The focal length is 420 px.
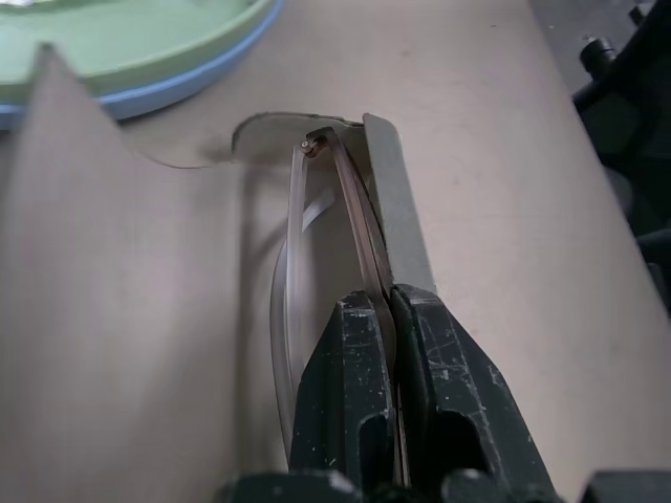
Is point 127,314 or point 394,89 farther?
point 394,89

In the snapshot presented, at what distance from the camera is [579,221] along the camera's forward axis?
0.576ft

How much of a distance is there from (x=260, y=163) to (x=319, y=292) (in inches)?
2.11

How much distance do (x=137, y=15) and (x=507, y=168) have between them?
0.538 feet

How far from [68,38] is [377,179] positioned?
0.128 meters

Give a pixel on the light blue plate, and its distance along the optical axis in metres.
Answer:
[177, 90], 0.144 metres

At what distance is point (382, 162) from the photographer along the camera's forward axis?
0.120 metres

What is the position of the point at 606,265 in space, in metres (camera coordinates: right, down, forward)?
(0.111, 0.005, 0.169)

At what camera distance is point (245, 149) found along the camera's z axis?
14.5cm

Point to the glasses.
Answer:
[361, 231]

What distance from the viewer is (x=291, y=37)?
18.3 cm

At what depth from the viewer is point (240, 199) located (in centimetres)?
13.9

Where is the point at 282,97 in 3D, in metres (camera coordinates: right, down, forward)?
(-0.021, -0.063, 0.166)

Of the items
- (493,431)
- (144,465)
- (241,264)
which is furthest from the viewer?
(241,264)

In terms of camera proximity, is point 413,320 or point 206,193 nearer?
point 413,320

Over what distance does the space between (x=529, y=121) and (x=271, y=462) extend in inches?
7.26

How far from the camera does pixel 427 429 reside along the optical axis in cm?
6.2

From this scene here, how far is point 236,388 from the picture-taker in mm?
113

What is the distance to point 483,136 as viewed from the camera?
185mm
